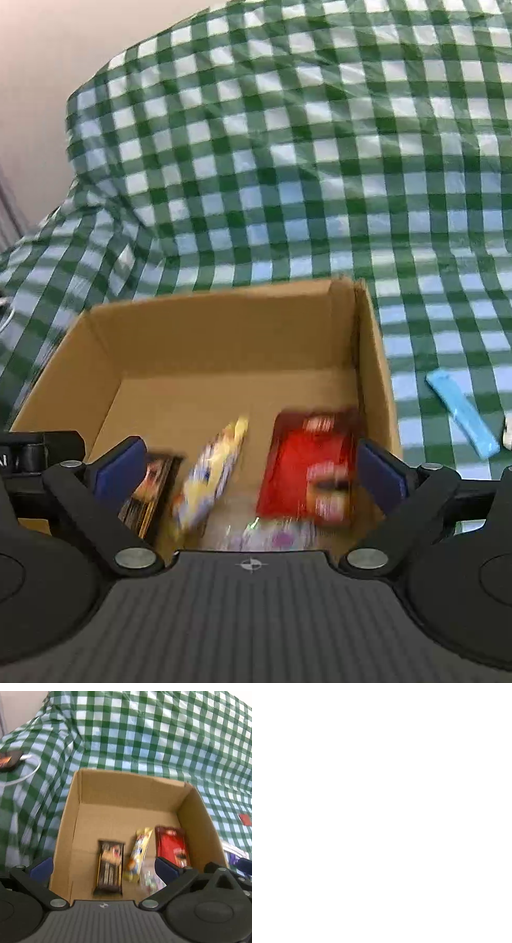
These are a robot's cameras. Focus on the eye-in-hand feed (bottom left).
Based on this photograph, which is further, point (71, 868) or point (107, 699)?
point (107, 699)

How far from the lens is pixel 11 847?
0.658ft

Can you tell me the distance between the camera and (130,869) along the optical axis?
0.281m

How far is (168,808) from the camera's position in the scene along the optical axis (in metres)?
0.413

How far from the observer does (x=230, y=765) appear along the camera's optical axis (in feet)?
1.884

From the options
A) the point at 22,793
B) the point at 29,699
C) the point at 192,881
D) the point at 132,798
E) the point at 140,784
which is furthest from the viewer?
the point at 29,699

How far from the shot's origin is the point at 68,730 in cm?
44.0

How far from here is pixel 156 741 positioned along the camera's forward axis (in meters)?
0.525

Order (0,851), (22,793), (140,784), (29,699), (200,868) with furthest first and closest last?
(29,699), (140,784), (200,868), (22,793), (0,851)

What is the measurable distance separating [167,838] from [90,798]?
0.681 ft

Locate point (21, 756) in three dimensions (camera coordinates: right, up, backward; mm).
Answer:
(-207, 127, -246)

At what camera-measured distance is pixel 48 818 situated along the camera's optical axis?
35.4 cm

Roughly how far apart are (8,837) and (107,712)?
1.607ft

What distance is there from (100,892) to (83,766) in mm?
422

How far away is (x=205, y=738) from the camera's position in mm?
509

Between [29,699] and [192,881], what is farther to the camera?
[29,699]

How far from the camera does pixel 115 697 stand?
42.2 centimetres

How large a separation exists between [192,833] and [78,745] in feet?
1.520

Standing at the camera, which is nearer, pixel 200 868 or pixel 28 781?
pixel 28 781

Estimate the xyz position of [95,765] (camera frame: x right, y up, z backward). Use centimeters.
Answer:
(-10.7, 18.5, -53.3)

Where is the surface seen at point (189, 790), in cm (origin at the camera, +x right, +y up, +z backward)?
(15.9, 6.6, -36.2)

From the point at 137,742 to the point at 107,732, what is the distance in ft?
0.375

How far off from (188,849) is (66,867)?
0.903 ft
